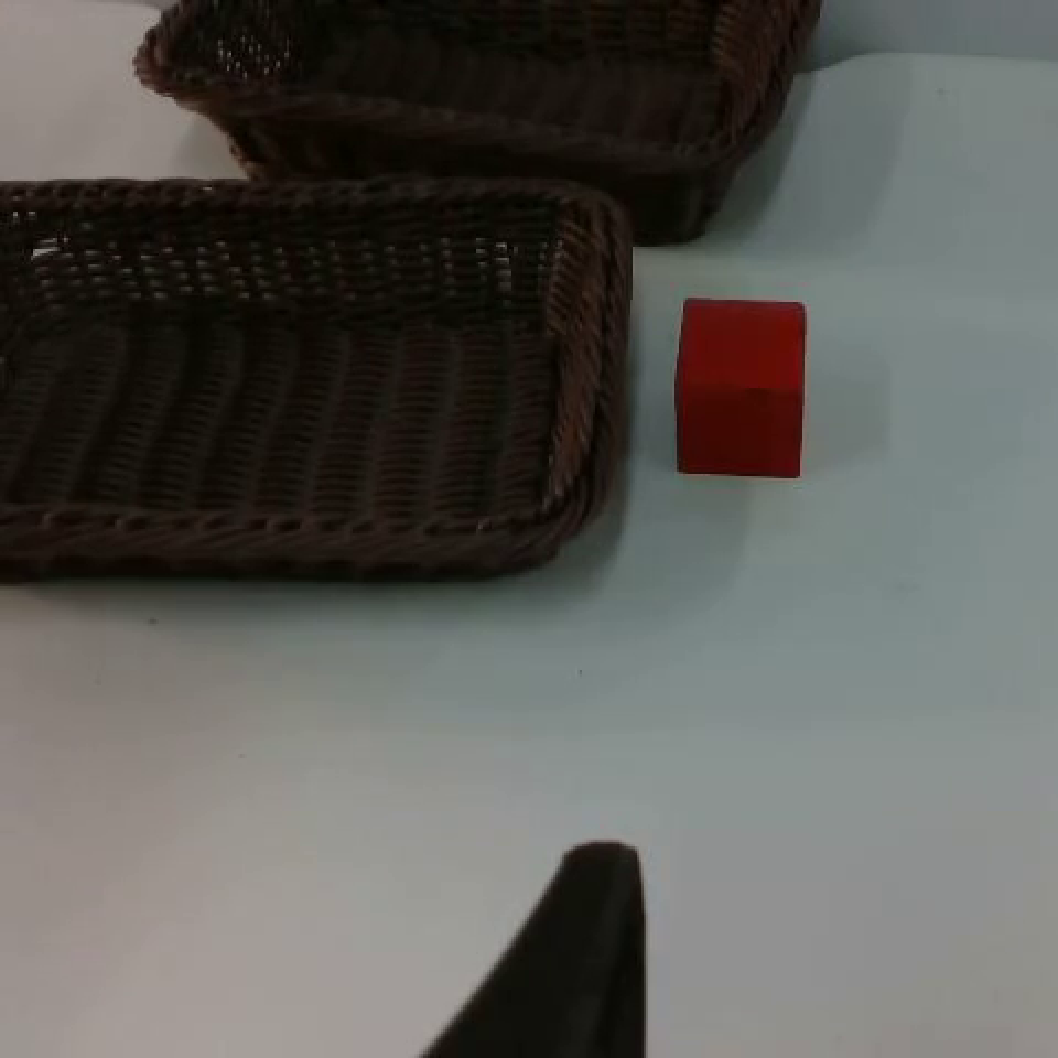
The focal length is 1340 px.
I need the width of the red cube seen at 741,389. I'd say 1.8 inches.
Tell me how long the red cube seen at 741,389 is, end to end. close to 2.6 inches
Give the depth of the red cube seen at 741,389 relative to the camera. Estimated at 19.2 inches.
